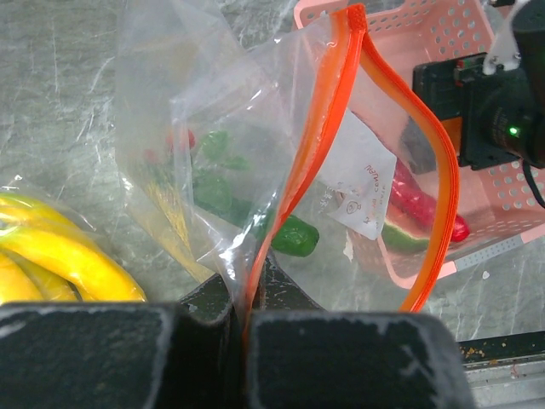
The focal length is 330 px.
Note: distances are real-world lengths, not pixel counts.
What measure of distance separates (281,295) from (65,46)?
0.411 m

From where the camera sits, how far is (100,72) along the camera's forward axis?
0.364 metres

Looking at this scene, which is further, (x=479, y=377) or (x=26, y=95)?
(x=479, y=377)

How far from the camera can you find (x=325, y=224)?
0.375m

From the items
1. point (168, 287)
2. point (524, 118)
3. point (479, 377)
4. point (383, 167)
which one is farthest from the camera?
point (479, 377)

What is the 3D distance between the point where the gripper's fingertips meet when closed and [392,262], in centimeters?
21.7

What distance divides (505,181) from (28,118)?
1.713 ft

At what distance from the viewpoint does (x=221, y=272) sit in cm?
10.4

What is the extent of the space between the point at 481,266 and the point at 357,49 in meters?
0.394

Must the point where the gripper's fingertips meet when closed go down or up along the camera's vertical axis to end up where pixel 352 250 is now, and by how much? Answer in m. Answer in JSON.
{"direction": "down", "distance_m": 0.031}

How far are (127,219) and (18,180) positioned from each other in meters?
0.115

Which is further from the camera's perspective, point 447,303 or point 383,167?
point 447,303

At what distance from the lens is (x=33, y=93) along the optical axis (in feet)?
1.148

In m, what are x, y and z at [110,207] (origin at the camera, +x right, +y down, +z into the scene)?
(-0.168, 0.001, 0.345)

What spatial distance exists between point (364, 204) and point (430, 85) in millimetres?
146

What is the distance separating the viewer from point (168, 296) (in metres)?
0.341

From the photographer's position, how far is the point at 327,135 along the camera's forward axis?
98mm

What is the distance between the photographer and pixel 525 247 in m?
0.415

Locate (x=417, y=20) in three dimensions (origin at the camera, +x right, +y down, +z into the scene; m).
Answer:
(0.179, -0.228, 0.404)

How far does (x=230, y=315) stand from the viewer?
0.240ft

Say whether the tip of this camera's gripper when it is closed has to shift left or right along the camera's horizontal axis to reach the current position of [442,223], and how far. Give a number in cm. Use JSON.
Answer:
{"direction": "right", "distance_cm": 8.6}

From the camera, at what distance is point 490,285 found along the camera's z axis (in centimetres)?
39.9

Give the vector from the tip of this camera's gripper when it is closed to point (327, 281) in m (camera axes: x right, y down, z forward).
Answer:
(0.060, 0.064, 0.220)

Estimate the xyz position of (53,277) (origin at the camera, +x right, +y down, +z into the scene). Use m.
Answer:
(-0.179, 0.058, 0.270)

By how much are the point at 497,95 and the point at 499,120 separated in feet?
0.073

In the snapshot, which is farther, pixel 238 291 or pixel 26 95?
pixel 26 95

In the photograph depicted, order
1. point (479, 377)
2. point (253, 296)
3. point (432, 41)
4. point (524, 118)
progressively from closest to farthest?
point (253, 296), point (524, 118), point (479, 377), point (432, 41)
